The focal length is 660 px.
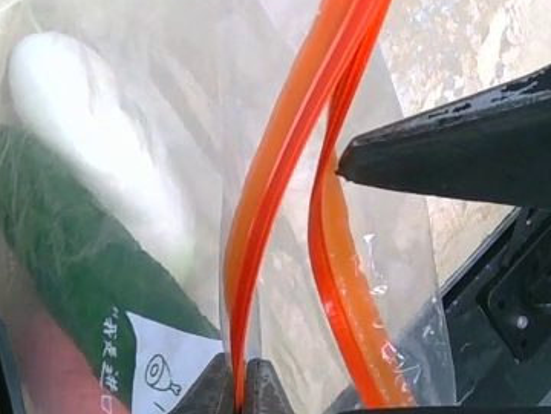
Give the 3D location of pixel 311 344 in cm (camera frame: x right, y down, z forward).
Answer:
(2.2, 8.3, 39.5)

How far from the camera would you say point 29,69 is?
0.29m

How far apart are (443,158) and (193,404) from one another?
0.233 feet

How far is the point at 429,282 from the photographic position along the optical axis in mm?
436

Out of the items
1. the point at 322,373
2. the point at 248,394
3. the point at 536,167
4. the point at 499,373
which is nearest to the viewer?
the point at 248,394

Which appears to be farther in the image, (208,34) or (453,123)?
(208,34)

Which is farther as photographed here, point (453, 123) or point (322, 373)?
point (322, 373)

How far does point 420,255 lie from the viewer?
0.43 meters

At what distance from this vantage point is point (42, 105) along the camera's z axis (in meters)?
0.29

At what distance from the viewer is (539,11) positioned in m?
0.47

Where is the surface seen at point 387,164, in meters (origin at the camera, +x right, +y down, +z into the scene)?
(0.024, -0.009, 0.142)

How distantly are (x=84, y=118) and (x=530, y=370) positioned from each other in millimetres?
373

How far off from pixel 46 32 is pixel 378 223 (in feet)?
0.70

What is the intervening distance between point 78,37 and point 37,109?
0.05 m

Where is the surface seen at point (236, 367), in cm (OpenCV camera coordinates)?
(-0.8, 3.2, 12.8)

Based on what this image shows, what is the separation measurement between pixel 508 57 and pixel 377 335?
359mm

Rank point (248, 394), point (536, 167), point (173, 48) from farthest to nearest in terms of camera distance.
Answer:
1. point (173, 48)
2. point (536, 167)
3. point (248, 394)

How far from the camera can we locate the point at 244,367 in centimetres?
12.9

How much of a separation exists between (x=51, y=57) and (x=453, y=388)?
0.33 m

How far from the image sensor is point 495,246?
0.47 m

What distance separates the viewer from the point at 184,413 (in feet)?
0.34

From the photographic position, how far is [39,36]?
0.30 m
